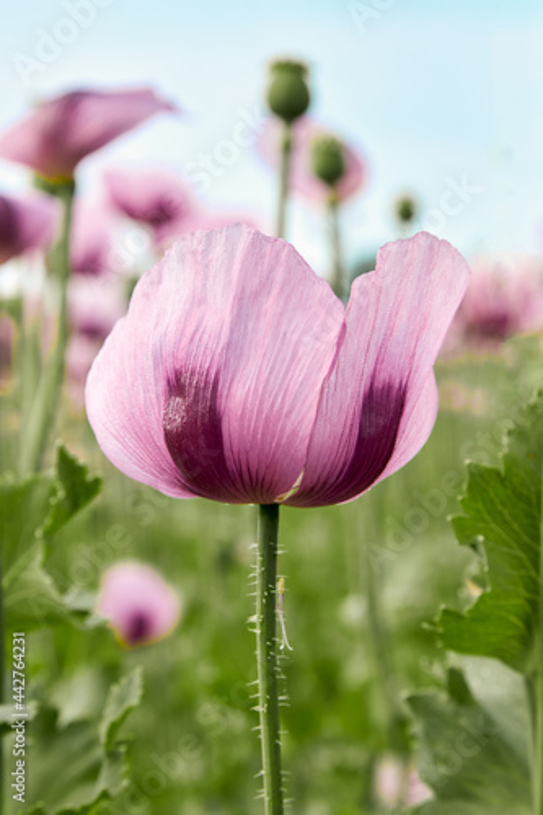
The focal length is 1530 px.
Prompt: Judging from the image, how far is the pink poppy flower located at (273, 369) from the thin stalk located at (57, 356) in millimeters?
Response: roughly 279 millimeters

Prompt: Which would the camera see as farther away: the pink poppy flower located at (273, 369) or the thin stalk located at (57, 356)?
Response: Probably the thin stalk.

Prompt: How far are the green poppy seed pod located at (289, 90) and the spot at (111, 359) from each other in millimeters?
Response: Around 403 millimeters, point to point.

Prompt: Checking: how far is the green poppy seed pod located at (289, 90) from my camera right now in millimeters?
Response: It's roughly 738 millimeters from the lens.

